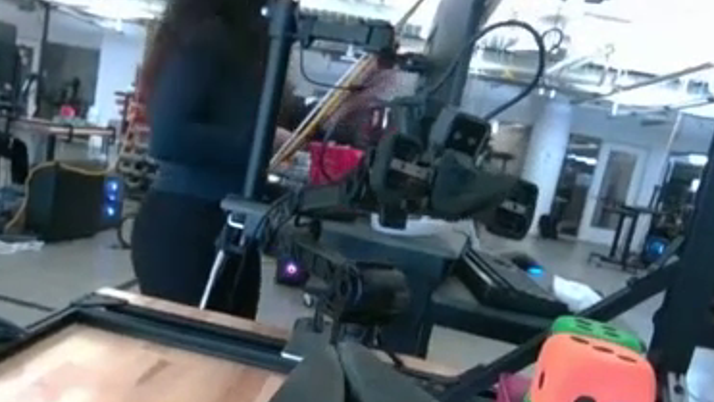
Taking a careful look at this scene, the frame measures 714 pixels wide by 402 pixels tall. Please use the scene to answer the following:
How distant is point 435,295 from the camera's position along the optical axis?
3.781 feet

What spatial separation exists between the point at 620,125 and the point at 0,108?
4.93 m

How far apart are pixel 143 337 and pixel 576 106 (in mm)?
5359

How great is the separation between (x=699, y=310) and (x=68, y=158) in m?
5.41

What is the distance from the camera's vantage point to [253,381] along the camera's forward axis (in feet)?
2.37

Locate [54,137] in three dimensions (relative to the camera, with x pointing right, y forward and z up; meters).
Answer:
(-2.529, 5.008, 0.536)

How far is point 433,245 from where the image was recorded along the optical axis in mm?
1214

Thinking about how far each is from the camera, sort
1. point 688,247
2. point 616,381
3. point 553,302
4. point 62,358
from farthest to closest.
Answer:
point 553,302 → point 688,247 → point 62,358 → point 616,381

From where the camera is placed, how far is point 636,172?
5.54 m

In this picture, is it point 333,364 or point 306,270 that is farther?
point 306,270

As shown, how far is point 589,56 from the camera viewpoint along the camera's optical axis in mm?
5581

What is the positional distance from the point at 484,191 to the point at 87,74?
5698 millimetres

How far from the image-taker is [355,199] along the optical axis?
775 millimetres

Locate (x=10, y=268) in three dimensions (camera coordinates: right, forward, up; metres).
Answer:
(-2.249, 3.781, -0.430)

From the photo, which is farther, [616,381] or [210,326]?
[210,326]

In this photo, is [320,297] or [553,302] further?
[553,302]

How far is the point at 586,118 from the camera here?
18.341 ft

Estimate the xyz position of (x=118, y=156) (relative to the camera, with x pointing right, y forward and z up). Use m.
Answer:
(-2.077, 5.260, 0.385)

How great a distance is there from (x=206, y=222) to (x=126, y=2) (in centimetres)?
518.5

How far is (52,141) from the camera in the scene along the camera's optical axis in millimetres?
5078

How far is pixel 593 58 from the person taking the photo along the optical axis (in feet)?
18.38

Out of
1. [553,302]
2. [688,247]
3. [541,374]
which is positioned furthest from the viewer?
[553,302]

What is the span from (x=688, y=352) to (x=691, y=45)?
5.50m
